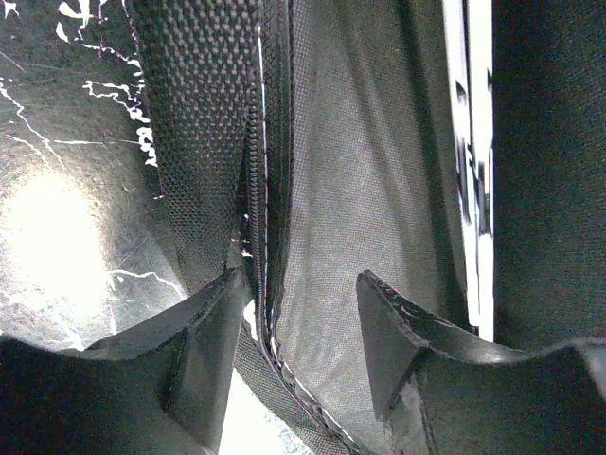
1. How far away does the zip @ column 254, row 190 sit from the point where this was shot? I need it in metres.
0.173 m
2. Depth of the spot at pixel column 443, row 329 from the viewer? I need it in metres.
0.088 m
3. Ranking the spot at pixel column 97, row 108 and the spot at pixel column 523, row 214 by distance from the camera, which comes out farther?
the spot at pixel column 523, row 214
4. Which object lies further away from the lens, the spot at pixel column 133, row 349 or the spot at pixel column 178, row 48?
the spot at pixel column 178, row 48
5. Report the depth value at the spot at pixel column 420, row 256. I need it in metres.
0.252 m
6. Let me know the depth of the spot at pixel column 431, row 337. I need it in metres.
0.082 m
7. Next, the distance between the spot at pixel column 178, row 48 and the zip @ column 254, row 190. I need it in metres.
0.066 m
